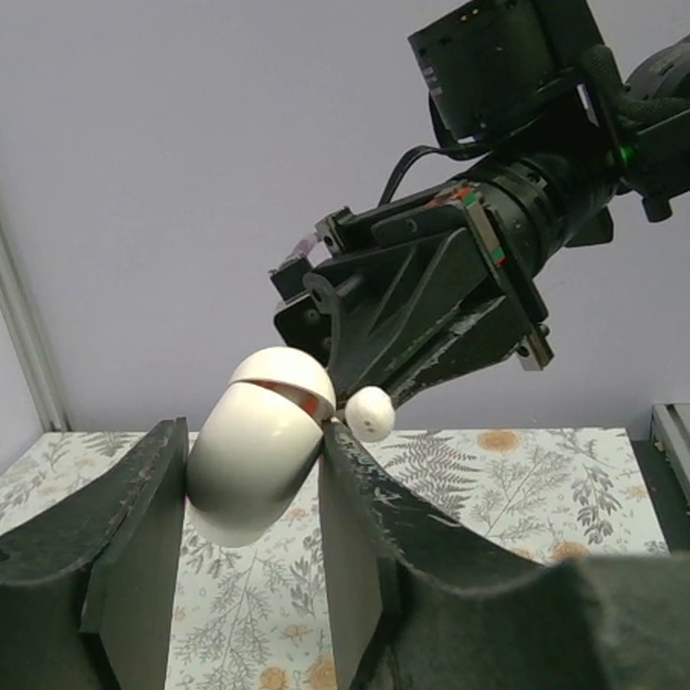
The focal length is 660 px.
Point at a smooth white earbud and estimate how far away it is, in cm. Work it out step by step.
Position in the image: (254, 454)
Opposite edges: (207, 539), (305, 354)
Size in pixels = sqrt((305 - 207)^2 + (539 - 354)^2) = 209 px
Actual size: about 4.3 cm
Depth = focal length * actual size / size in pixels = 660 * 4.3 / 209 = 13.6 cm
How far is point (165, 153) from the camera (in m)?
0.717
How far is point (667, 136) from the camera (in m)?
0.268
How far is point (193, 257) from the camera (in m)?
0.761
